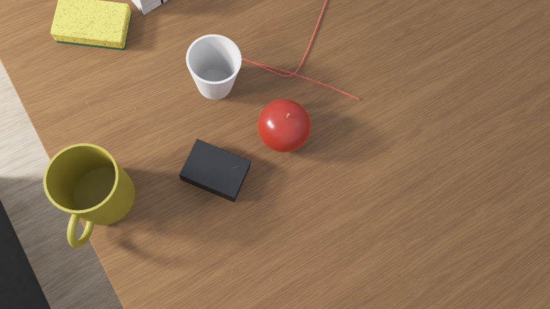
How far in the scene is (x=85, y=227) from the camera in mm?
590

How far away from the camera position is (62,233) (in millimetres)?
1405

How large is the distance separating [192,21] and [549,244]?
0.66 metres

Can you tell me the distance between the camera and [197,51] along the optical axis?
25.33 inches

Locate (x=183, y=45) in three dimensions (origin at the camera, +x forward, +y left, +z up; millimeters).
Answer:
(711, 145, 174)

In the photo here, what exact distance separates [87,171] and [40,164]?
0.97 metres

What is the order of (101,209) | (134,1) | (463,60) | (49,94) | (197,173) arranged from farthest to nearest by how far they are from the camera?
(463,60) → (134,1) → (49,94) → (197,173) → (101,209)

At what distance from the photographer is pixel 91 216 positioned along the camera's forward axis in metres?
0.55

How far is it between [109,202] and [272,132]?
23.0 centimetres

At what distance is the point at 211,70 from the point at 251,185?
193 mm

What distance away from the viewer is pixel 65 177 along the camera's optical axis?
582mm

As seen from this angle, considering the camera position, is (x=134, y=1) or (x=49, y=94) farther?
(x=134, y=1)

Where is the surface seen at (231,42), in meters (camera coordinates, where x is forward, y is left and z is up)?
(0.631, 0.062, 0.159)

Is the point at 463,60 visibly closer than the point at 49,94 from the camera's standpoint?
No

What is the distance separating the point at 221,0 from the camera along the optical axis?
0.74 meters

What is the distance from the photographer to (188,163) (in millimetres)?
625

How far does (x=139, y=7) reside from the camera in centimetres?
71.1

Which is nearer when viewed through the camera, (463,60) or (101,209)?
(101,209)

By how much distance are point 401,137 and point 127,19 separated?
468 mm

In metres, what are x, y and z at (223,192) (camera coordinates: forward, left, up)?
(0.619, 0.071, -0.052)

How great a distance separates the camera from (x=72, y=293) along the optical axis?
1360mm

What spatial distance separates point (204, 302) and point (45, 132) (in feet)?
1.10

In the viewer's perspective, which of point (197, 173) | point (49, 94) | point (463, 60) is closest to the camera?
point (197, 173)
